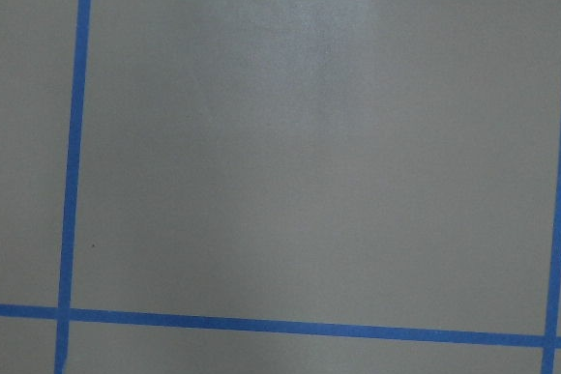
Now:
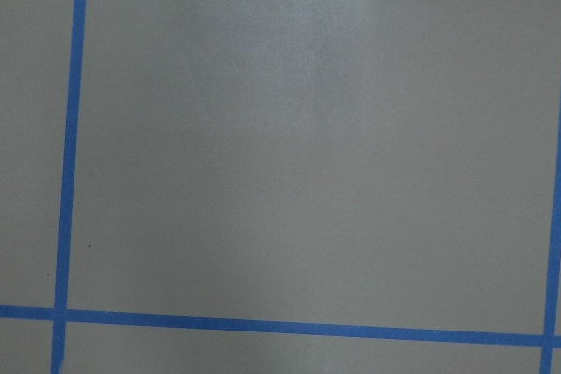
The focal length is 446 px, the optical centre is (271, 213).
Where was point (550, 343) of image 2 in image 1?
[552, 344]
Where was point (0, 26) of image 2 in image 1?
[5, 27]
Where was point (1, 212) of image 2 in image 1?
[5, 211]
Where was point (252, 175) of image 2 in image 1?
[255, 175]
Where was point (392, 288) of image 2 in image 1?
[394, 288]
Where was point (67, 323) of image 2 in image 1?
[70, 322]
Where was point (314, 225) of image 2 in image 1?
[317, 225]
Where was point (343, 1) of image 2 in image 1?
[346, 2]
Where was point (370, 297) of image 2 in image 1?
[373, 297]
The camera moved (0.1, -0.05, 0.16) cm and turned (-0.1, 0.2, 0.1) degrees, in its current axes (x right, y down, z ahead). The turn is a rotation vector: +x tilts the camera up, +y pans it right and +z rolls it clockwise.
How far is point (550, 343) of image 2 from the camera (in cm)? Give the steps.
In image 1: (552, 344)
Lens distortion: small
With the camera's turn undone = (552, 344) rotated by (0.1, -0.2, -0.1) degrees = (550, 342)
Shift in y = 342 - 343 = -1 px, too small to triangulate
Estimated depth ≈ 36.7 cm
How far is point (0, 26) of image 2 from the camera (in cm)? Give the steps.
In image 1: (5, 27)
Lens distortion: small
With the camera's turn undone = (5, 27) rotated by (0.1, -0.2, -0.1) degrees = (2, 26)
Shift in x = 2 - 0 = 2 px, too small to triangulate
Estimated depth ≈ 35.6 cm
